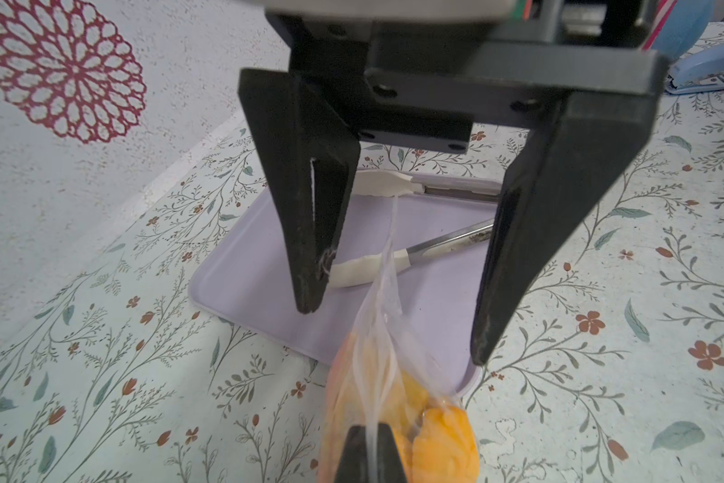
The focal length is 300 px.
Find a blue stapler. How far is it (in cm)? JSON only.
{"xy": [699, 72], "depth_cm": 32.1}
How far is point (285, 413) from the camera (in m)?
0.231
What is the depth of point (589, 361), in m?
0.202
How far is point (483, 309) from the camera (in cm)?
10.3
